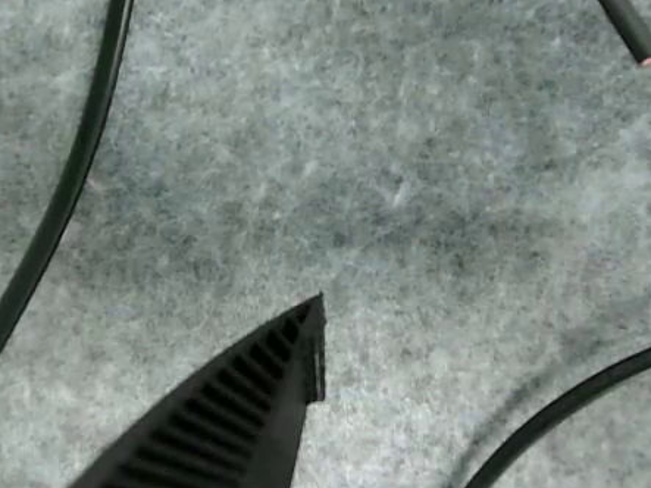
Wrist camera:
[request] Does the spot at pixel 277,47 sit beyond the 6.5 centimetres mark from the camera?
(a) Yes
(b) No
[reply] (a)
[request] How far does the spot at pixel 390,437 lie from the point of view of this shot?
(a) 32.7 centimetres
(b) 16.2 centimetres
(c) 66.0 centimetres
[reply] (b)
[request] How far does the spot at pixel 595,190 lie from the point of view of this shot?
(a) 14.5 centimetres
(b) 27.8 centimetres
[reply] (a)
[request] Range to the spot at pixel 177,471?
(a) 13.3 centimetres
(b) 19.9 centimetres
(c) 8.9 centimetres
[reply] (c)
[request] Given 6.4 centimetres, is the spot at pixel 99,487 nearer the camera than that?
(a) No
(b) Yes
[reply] (a)
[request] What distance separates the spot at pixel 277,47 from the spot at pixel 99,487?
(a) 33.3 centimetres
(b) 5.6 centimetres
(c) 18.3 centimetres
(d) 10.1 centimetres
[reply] (d)
